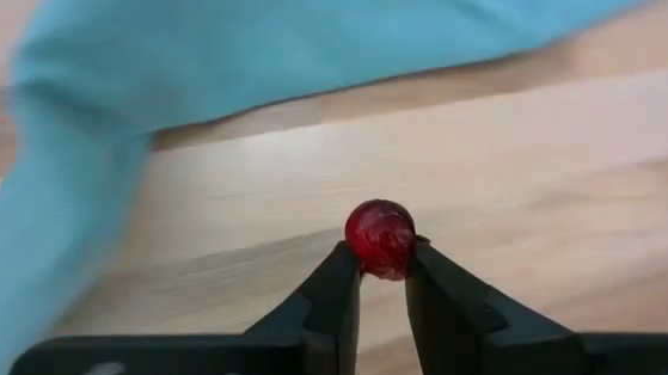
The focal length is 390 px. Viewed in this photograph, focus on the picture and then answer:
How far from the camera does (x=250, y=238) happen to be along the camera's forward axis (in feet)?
0.536

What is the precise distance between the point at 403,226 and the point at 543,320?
0.141 feet

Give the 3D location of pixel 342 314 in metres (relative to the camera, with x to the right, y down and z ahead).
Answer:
(0.001, 0.021, 0.065)

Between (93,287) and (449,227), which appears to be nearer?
(93,287)

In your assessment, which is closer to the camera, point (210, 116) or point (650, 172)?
point (210, 116)

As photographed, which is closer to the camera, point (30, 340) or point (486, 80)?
point (30, 340)

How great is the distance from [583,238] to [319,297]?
170 millimetres

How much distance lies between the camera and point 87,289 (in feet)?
0.503

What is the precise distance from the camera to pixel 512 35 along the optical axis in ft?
0.559

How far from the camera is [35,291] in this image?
0.145 m

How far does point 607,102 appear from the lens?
0.192 metres

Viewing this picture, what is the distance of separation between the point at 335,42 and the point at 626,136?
15.7 centimetres

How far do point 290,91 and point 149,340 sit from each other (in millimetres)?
132

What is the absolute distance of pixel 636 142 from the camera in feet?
0.633

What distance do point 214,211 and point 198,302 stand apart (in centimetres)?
3.8

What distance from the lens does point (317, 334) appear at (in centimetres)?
5.7

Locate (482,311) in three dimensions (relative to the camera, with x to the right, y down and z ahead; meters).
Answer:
(0.025, 0.021, 0.065)

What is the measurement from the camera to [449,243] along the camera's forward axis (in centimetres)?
17.6

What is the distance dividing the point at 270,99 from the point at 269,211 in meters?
0.046

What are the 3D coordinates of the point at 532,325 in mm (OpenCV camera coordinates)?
(31, 22, 59)

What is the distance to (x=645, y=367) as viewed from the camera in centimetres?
3.5
